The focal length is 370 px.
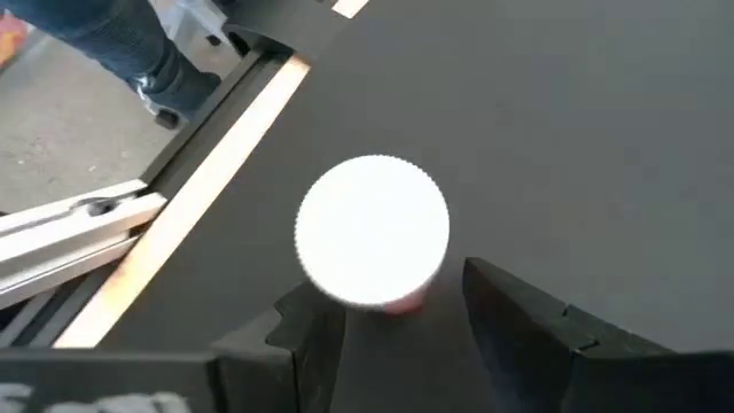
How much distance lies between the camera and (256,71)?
0.167 m

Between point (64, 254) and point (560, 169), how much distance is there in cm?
18.0

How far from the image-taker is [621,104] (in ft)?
0.456

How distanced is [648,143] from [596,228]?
0.039 m

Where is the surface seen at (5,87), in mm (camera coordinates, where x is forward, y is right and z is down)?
(1347, -1329, -442)

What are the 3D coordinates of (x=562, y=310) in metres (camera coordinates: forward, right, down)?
(0.071, 0.037, 0.020)

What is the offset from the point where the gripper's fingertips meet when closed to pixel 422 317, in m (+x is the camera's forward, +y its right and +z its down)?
(0.015, 0.007, 0.018)

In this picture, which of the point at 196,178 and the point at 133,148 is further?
the point at 133,148

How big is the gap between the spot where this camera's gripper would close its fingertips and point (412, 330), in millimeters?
26

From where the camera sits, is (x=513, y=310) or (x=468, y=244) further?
(x=468, y=244)

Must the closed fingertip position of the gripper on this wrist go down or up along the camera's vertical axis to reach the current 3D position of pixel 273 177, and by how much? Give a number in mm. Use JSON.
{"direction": "up", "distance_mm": 31}

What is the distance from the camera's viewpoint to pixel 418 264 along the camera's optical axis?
0.208ft

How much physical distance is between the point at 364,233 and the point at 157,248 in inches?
4.50

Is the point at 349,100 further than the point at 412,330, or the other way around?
the point at 349,100

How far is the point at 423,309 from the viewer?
0.125 meters

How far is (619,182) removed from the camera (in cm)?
12.9

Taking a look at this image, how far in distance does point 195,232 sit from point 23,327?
72 mm

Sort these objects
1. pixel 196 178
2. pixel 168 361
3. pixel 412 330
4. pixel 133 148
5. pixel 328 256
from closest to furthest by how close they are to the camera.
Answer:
pixel 168 361 < pixel 328 256 < pixel 412 330 < pixel 196 178 < pixel 133 148

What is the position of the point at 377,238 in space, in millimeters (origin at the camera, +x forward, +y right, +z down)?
(66, 2, 5)

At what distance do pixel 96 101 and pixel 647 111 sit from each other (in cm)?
155.5

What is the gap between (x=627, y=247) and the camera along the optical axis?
0.400ft

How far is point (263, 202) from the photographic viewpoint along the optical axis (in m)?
0.146

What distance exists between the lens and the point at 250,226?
0.469ft

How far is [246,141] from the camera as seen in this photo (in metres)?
0.156

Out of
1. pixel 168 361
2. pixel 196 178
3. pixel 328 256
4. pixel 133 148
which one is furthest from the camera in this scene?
pixel 133 148

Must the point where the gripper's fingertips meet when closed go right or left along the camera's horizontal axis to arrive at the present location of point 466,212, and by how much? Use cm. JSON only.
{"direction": "right", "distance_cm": 2.4}
